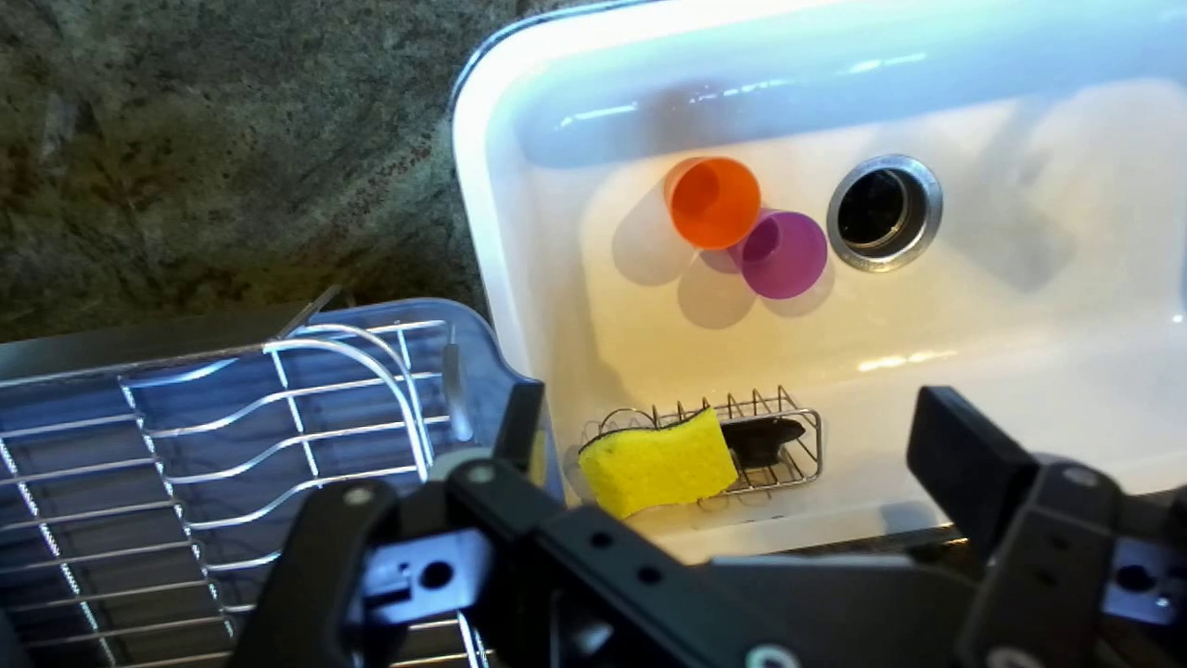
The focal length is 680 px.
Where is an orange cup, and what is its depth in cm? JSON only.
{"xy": [714, 203], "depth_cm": 58.9}
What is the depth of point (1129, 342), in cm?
68.1
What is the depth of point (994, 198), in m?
0.659
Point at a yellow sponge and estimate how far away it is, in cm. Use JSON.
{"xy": [661, 464], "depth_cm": 54.7}
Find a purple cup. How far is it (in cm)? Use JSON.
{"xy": [784, 256], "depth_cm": 61.2}
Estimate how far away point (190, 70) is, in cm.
38.1
